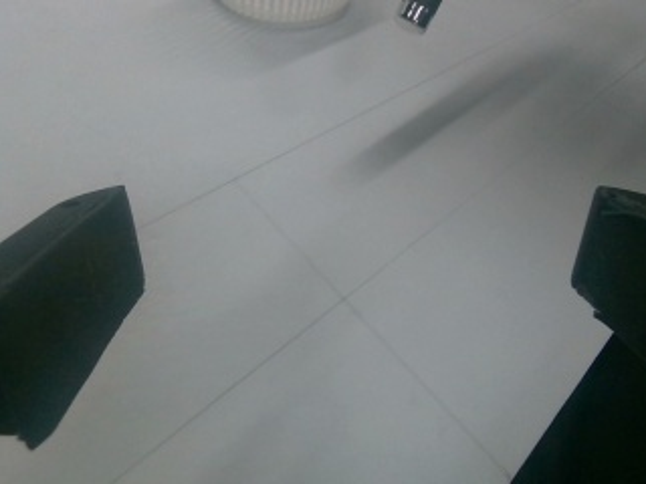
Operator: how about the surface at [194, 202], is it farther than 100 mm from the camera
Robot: Yep
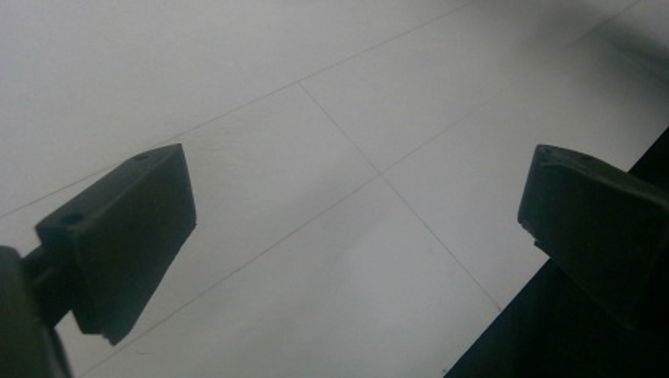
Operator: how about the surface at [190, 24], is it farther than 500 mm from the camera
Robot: Nope
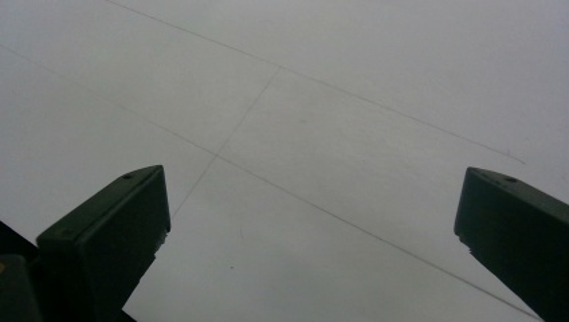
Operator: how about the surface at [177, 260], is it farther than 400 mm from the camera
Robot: Nope
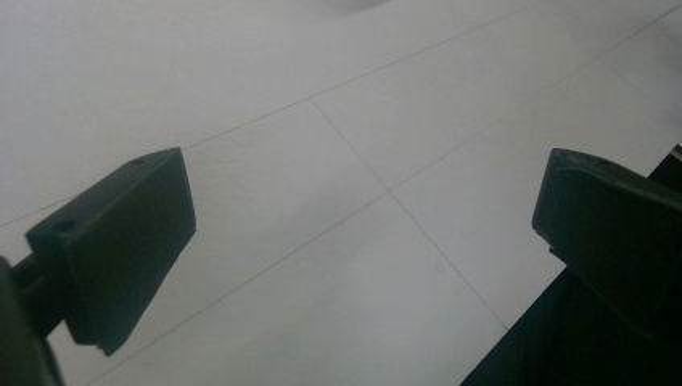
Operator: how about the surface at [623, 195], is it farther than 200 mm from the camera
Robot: Nope
